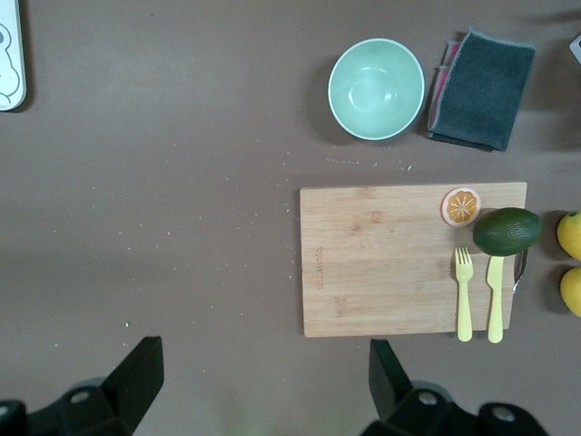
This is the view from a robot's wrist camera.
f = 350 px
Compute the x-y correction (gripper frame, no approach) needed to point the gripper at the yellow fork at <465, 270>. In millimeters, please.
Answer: 271 millimeters to the right, 57 millimeters down
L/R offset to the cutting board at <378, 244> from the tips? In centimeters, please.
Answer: 14.1 centimeters to the right
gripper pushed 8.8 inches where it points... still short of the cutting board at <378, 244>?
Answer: Yes
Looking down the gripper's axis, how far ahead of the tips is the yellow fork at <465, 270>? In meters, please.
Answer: 0.349 meters
